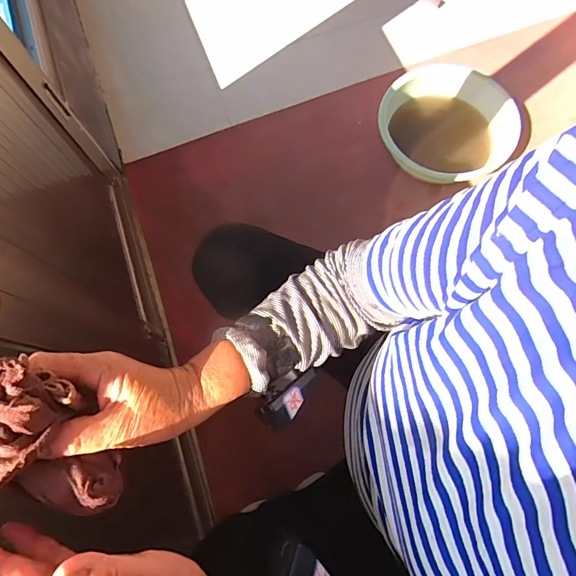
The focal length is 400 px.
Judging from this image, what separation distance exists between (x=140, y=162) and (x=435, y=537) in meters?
1.171

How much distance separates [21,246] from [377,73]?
1.526m

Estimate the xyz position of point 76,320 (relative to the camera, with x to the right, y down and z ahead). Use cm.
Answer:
(-32.3, 4.9, 60.5)

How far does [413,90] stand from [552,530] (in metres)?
1.200

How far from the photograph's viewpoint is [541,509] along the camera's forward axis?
23.1 cm

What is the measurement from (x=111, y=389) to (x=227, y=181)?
0.939 m

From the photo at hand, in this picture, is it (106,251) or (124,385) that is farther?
(106,251)

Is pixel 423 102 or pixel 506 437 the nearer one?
pixel 506 437

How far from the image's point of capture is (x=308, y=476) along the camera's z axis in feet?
3.116

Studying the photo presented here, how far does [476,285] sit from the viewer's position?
0.889 feet

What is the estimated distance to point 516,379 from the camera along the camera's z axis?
0.245 meters

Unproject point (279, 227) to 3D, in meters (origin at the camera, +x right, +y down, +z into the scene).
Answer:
(-0.025, -0.179, 1.180)

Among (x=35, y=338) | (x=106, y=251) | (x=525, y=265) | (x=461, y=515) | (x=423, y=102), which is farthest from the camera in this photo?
(x=423, y=102)

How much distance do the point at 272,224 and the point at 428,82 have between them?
614 mm

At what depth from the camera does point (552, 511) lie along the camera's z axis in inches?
8.89

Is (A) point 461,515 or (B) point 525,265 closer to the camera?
(B) point 525,265

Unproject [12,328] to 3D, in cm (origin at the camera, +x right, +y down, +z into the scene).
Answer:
(-31.1, 4.6, 44.9)

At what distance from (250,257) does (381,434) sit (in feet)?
1.126

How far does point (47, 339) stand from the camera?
493mm

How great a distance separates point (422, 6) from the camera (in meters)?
1.429

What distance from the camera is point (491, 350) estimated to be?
256mm

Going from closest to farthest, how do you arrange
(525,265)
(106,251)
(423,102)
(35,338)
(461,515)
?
(525,265) < (461,515) < (35,338) < (106,251) < (423,102)

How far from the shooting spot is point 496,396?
25.6 centimetres
